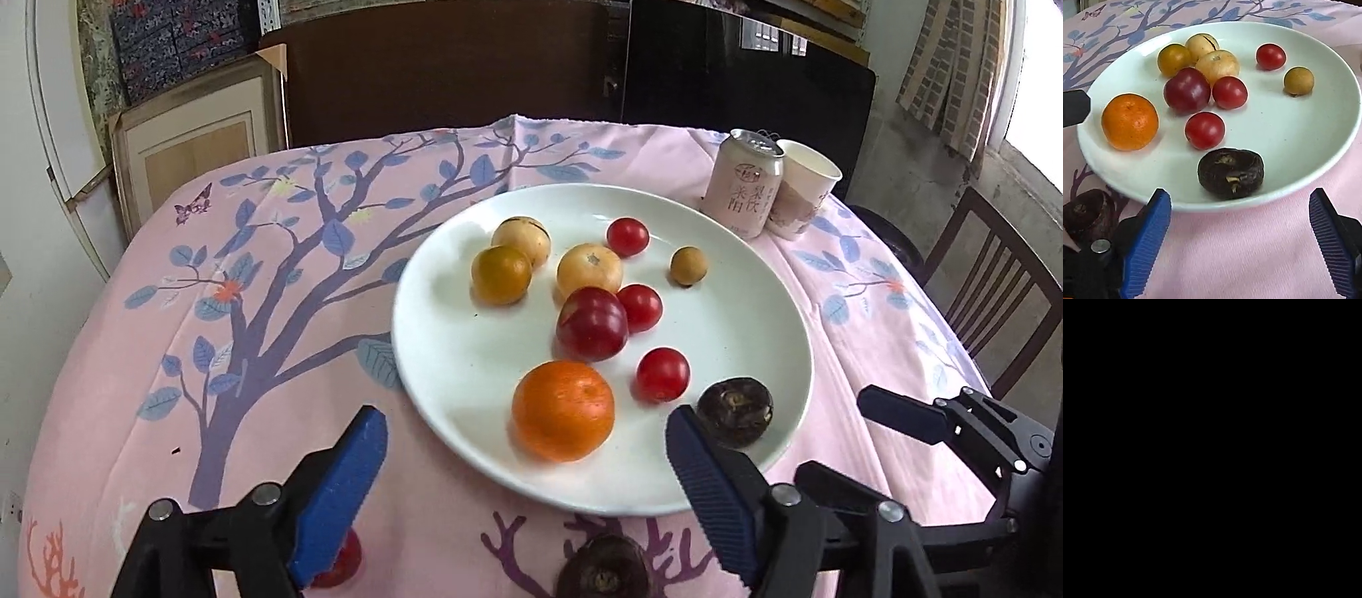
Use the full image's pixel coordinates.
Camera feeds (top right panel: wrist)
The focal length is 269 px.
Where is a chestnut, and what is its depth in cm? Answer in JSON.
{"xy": [1231, 173], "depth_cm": 16.4}
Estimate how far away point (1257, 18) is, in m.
0.389
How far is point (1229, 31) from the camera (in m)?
0.319
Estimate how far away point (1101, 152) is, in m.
0.192
